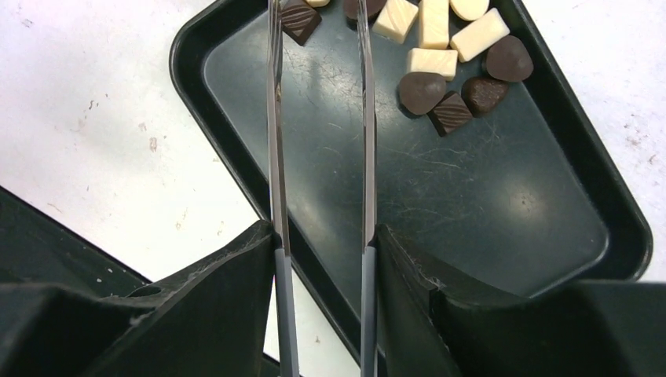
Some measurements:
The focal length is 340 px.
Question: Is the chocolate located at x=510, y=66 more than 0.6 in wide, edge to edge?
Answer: Yes

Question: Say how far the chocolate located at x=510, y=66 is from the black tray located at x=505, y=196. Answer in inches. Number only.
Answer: 3.9

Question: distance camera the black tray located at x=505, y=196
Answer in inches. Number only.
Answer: 10.7

